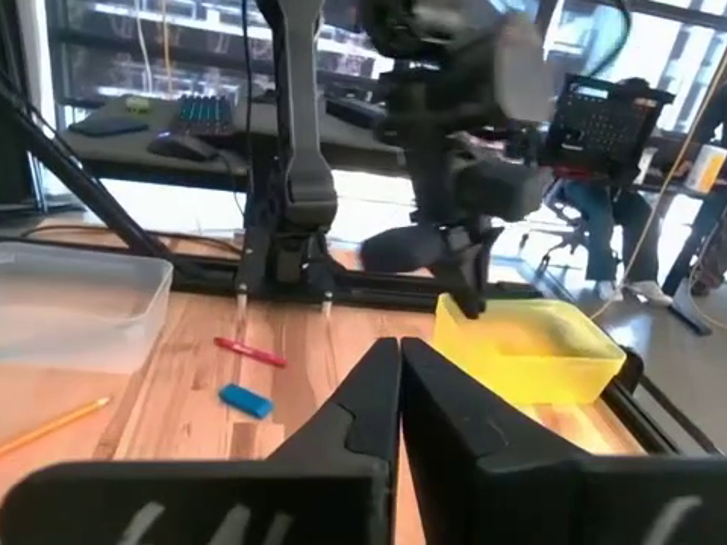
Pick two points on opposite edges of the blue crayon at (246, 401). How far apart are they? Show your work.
Physical size ≈ 5.0 cm
Opposite edges: (222, 389), (268, 412)
Apparent size = √((268 - 222)² + (412 - 389)²) = 51 px
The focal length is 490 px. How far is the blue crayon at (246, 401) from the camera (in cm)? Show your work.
Distance = focal length · physical size / apparent size = 490 · 5.0 / 51 = 48.0 cm
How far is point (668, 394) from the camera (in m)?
2.20
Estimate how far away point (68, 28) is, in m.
2.93
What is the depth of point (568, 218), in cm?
331.9
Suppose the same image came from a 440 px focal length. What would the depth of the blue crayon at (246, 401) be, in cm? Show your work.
Distance = focal length · physical size / apparent size = 440 · 5.0 / 51 = 43.1 cm
